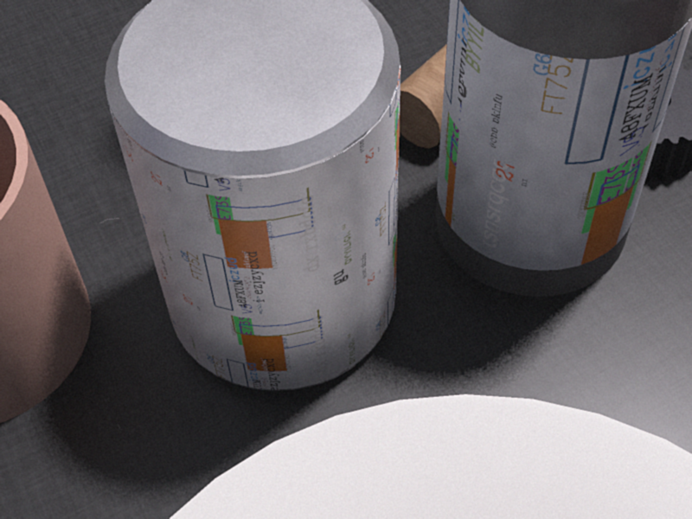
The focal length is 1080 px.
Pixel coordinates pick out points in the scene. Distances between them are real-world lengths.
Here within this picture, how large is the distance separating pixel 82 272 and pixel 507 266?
0.142m

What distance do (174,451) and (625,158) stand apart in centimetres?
15.8

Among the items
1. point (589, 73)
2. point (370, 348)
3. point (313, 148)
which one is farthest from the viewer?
point (370, 348)

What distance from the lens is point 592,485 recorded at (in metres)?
0.299

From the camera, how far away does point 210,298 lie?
0.296 m

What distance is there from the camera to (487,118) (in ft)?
0.981

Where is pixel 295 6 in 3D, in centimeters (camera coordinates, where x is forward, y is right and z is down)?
(27.7, -1.3, -6.5)

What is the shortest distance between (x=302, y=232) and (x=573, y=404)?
11.4 cm

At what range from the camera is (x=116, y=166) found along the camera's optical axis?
1.287 feet

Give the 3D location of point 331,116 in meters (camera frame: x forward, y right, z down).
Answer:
(0.254, -0.003, -0.034)

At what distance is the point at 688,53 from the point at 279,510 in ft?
0.805

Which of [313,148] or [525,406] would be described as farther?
[525,406]

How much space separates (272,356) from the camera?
0.315 m

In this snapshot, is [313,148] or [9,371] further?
[9,371]

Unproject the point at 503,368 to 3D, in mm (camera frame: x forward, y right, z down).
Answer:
(339, 50, 34)

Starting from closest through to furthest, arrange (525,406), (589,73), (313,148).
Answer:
(313,148), (589,73), (525,406)

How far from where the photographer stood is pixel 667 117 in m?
0.372

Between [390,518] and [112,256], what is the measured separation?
0.136 m

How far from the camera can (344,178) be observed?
0.262 m

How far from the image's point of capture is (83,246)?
0.371 metres

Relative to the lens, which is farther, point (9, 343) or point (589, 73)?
point (9, 343)

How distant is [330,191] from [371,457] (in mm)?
84

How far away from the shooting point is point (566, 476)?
0.988ft
